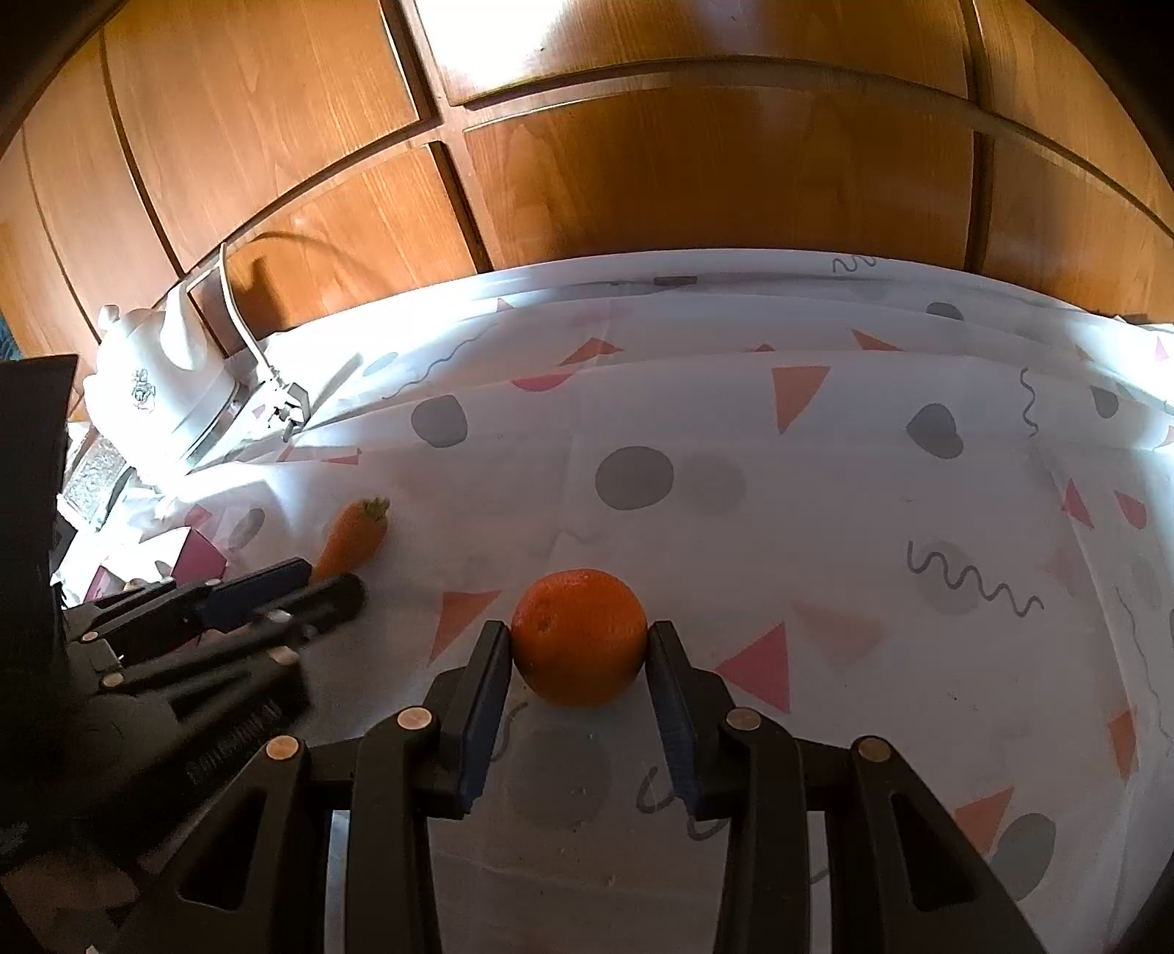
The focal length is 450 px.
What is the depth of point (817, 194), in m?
0.213
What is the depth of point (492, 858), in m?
0.097
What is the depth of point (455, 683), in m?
0.092
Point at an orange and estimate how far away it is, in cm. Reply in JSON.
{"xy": [578, 635], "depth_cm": 10.7}
